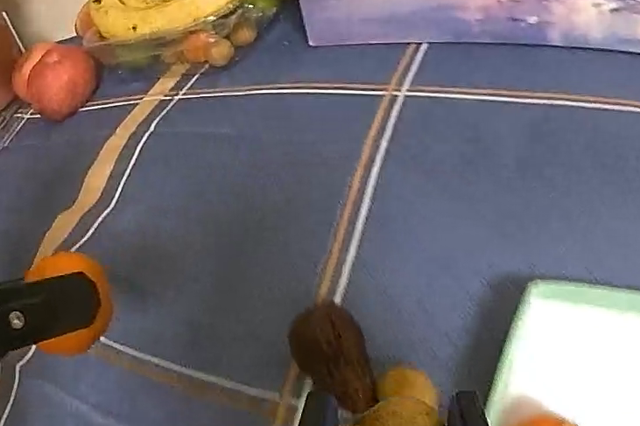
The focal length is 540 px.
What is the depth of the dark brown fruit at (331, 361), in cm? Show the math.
Actual span ≈ 3.1 cm
Edge pixels: (305, 374), (366, 345)
Span in the image = √((366 - 305)² + (374 - 345)²) = 68 px
Depth = focal length · actual span / span in the image = 540 · 3.1 / 68 = 24.6 cm
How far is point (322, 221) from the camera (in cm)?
30.8
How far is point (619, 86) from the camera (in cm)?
33.1
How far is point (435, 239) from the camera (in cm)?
28.6
